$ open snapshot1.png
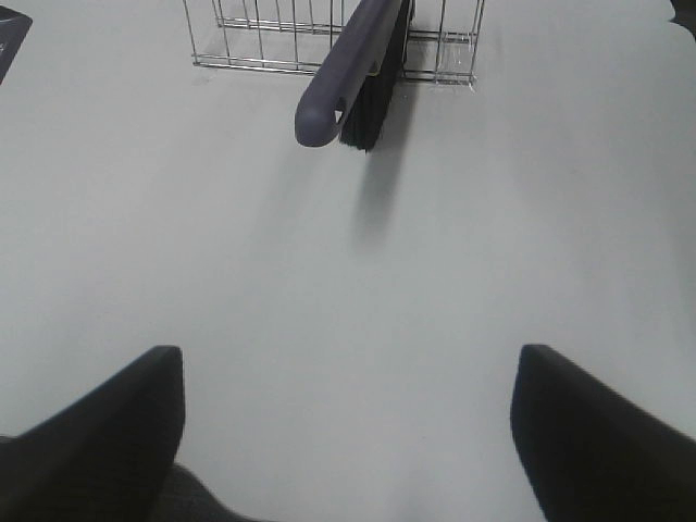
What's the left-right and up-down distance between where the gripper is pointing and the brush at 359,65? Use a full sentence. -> Along its own axes, the gripper should go toward the brush at 359,65 by 1.3 cm right and 5.2 cm up.
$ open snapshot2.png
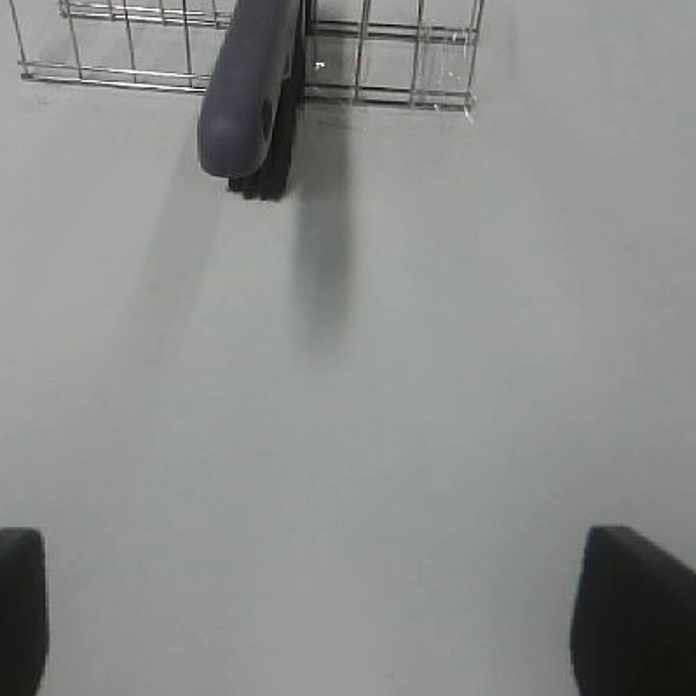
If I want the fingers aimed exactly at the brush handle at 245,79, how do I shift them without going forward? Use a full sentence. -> Lining the jaws up with the brush handle at 245,79 requires a translation of 2.1 cm left and 5.3 cm up.
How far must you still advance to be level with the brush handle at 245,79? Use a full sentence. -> Moving straight along its axis, the tool tip reaches the level of the brush handle at 245,79 after 26.7 cm.
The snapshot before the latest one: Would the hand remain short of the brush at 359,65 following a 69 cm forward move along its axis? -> nope
